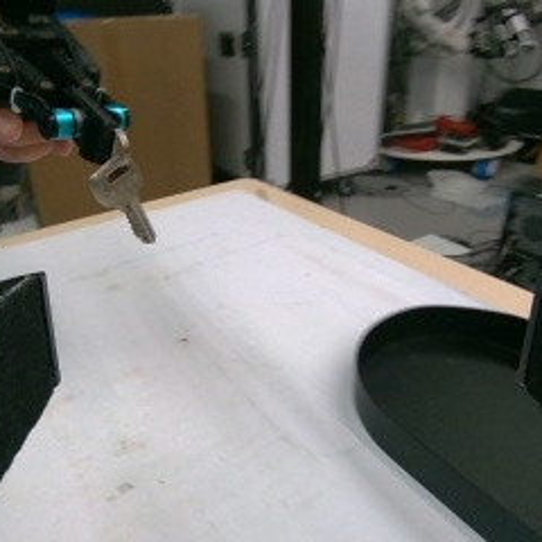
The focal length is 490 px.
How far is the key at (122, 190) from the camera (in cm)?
25.0
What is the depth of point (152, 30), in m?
1.82
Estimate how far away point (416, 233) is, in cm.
218.5
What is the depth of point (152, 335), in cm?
42.3
